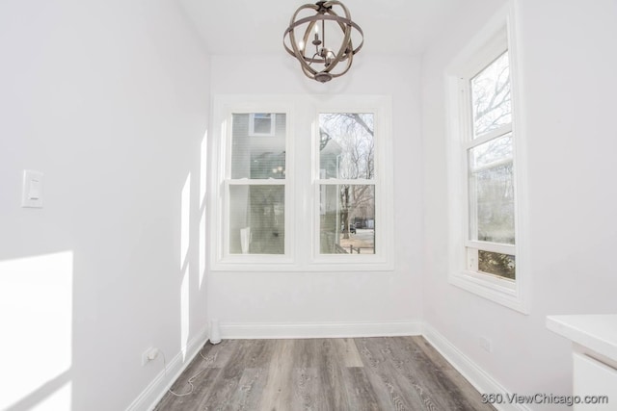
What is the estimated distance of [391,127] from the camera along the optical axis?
2910mm

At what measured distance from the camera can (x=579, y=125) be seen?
1.29 meters

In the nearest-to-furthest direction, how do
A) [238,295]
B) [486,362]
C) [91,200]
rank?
[91,200] → [486,362] → [238,295]

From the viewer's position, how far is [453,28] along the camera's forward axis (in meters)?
2.35

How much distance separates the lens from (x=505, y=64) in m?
1.89

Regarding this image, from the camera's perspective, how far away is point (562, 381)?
53.6 inches

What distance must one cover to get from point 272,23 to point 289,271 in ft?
7.61

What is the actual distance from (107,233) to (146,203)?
36cm

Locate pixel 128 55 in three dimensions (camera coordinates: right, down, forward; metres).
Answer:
(-1.02, -0.86, 1.58)

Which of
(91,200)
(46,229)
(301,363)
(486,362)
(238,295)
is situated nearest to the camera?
(46,229)

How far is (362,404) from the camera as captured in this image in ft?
5.87

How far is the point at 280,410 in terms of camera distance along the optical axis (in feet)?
5.72

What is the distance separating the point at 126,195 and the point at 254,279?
1566 millimetres

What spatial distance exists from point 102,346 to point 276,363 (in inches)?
52.4

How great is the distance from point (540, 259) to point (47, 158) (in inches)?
92.3

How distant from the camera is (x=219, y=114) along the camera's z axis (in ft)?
9.50

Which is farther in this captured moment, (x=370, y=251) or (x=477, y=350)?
(x=370, y=251)

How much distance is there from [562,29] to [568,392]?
1.75 meters

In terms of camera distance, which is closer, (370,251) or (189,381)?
(189,381)

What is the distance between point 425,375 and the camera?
6.93 ft

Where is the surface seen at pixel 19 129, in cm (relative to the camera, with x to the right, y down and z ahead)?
(-102, -27, 99)

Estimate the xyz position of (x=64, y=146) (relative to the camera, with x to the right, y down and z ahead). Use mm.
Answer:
(-1025, -247, 1168)
